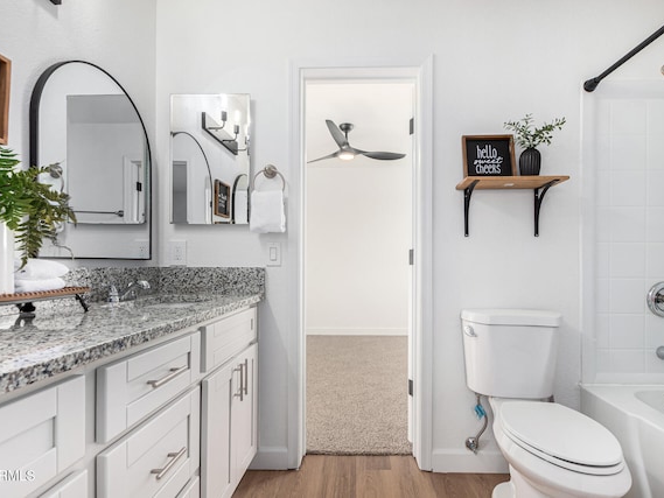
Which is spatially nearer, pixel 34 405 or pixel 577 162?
pixel 34 405

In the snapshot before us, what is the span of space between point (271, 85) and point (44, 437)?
69.1 inches

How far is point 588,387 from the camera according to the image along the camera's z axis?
1.82m

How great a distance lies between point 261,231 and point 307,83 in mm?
826

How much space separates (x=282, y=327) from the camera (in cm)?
190

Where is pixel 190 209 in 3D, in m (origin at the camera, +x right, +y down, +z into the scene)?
(-0.72, -0.20, 1.91)

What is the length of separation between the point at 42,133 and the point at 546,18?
2.27 metres

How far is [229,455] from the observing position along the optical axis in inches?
55.6

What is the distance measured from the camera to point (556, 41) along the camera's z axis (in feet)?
6.19

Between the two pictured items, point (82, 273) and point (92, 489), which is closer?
point (92, 489)

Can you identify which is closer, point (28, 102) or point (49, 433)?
point (49, 433)

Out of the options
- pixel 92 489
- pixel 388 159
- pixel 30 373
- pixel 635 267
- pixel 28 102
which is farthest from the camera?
pixel 388 159

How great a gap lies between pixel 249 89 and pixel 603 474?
209 cm

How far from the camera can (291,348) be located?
1.89 metres

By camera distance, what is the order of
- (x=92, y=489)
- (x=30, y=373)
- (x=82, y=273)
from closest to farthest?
(x=30, y=373), (x=92, y=489), (x=82, y=273)

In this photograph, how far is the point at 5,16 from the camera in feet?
3.58

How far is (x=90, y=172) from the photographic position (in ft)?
4.72

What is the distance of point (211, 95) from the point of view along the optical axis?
1913 millimetres

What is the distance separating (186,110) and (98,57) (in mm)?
448

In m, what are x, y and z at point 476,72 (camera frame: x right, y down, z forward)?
(0.72, -0.88, 1.89)

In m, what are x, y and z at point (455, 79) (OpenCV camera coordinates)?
(0.62, -0.85, 1.89)

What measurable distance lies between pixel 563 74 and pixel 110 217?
2230mm

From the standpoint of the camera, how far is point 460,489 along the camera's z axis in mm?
1731
